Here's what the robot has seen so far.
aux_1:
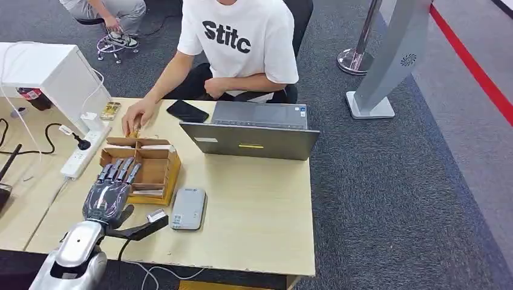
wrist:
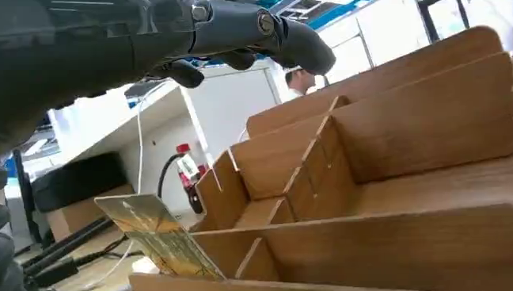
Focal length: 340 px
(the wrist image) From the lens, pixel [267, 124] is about 28 centimetres away.
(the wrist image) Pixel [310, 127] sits 23 centimetres from the camera.
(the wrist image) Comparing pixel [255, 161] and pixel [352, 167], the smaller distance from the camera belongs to pixel [352, 167].
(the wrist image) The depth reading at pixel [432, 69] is 20 centimetres.
